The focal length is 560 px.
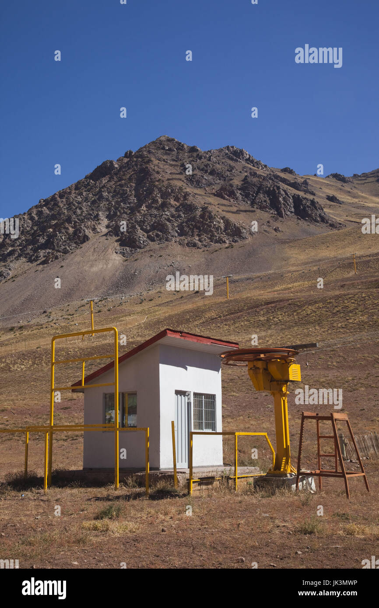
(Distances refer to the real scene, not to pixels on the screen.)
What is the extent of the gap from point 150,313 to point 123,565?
2680 inches

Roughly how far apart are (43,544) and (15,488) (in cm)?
683

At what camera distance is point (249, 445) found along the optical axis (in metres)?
21.8

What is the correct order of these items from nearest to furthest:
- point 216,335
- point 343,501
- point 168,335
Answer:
point 343,501 < point 168,335 < point 216,335

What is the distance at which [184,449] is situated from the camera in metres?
15.5

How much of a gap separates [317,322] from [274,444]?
31153 mm

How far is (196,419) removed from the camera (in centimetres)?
1609

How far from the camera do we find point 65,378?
144ft

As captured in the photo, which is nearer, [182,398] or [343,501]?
[343,501]

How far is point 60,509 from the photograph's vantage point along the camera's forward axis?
10.5 metres

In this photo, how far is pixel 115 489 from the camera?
12.8 metres

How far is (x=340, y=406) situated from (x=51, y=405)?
18.6m

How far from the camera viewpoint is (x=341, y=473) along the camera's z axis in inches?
487

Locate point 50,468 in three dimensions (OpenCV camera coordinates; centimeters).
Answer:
(-356, 420, 1421)

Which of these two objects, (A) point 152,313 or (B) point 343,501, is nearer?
(B) point 343,501

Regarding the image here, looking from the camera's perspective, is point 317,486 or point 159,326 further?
point 159,326

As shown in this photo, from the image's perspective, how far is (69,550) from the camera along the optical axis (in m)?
7.52

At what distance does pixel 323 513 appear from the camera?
9.69m

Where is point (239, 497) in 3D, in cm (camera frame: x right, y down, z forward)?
(106, 413, 1186)

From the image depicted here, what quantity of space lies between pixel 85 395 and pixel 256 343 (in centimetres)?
3024

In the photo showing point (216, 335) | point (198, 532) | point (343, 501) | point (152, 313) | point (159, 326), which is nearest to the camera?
point (198, 532)

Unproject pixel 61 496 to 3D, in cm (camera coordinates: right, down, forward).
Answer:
(-287, 433, 1252)

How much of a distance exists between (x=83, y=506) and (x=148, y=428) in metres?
2.64
